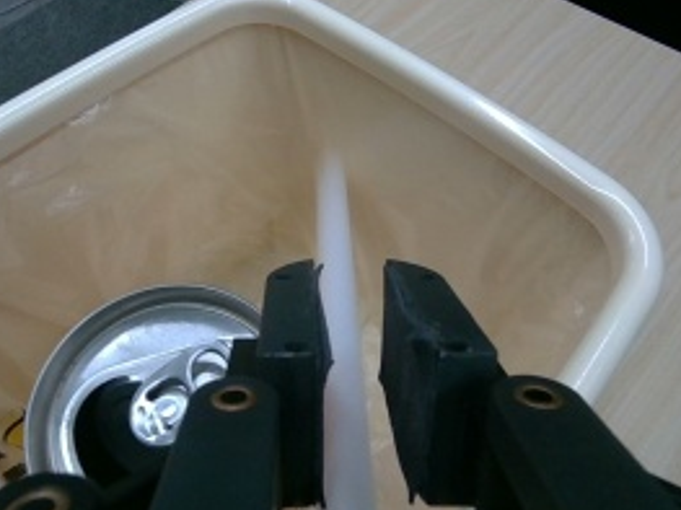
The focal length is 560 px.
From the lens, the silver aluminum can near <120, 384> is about 11.2 cm away.
